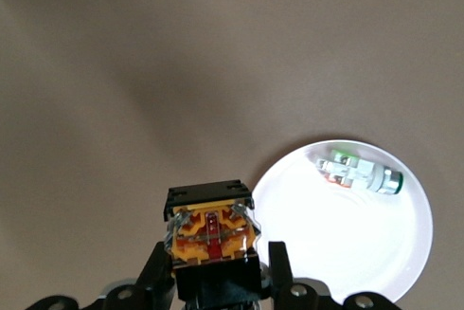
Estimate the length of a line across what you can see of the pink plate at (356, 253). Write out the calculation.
Physical span ≈ 18.3 cm
Edge pixels: (265, 173), (426, 262)
Span in pixels = √((426 − 265)² + (262 − 173)²) = 184 px
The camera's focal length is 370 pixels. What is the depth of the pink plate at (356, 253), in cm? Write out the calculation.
Distance = focal length × physical span / span in pixels = 370 × 18.3 / 184 = 36.8 cm
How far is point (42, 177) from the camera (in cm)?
38.5
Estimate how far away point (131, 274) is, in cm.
39.0
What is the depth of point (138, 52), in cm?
36.9
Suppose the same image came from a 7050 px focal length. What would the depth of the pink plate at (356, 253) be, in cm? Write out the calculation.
Distance = focal length × physical span / span in pixels = 7050 × 18.3 / 184 = 701.2 cm
